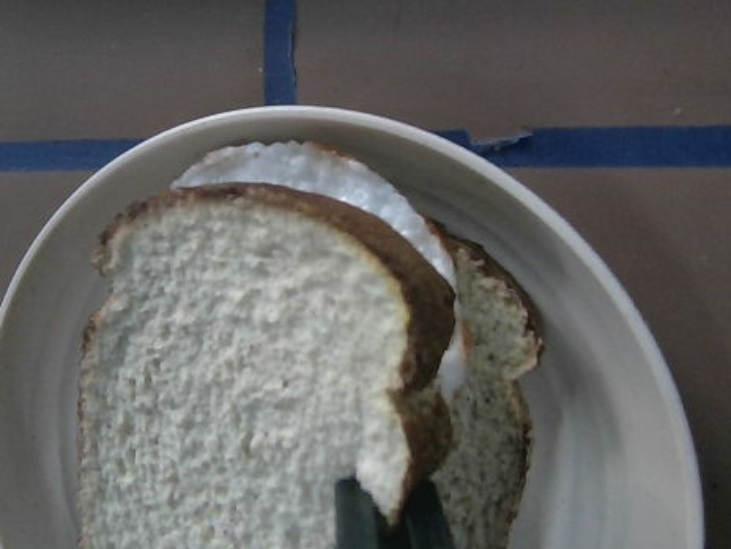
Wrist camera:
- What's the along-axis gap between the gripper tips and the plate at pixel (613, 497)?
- 0.015m.
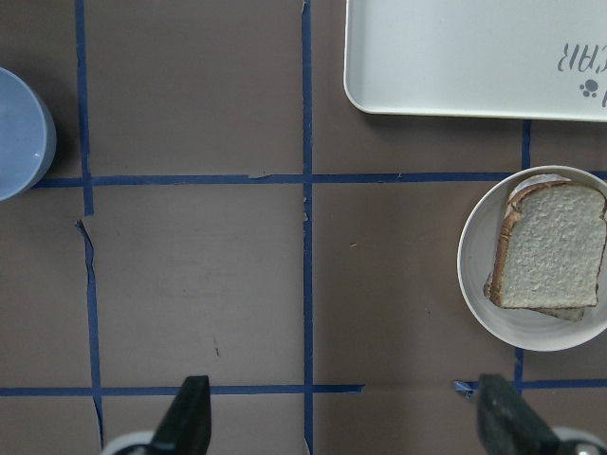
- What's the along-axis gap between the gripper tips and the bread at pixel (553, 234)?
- 0.289m.
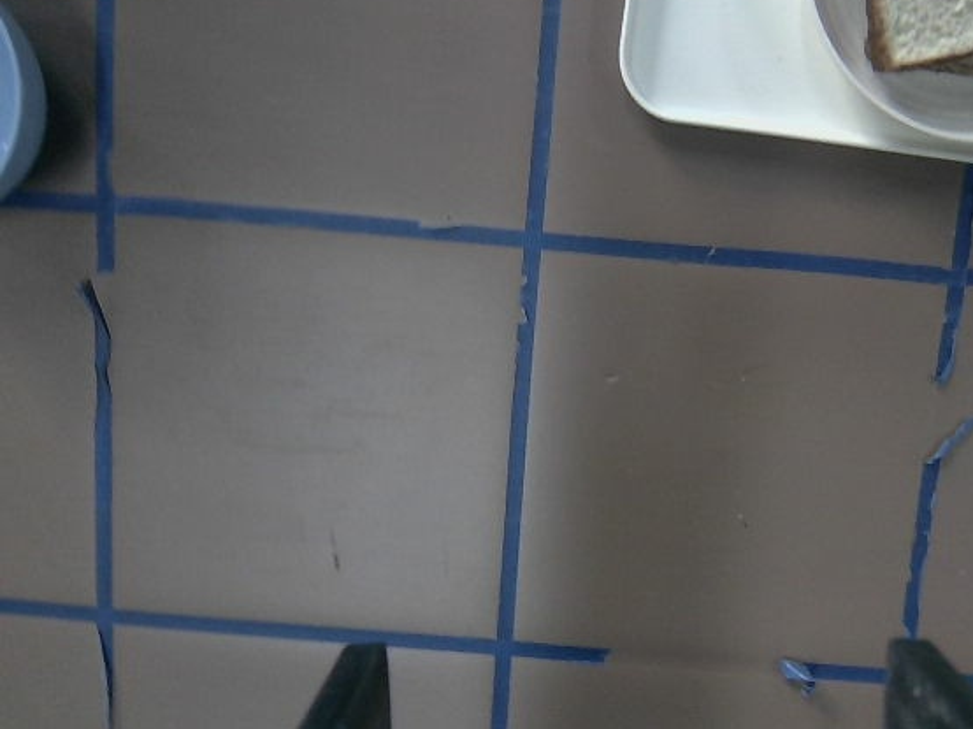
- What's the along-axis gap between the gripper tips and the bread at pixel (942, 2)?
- 0.275m.
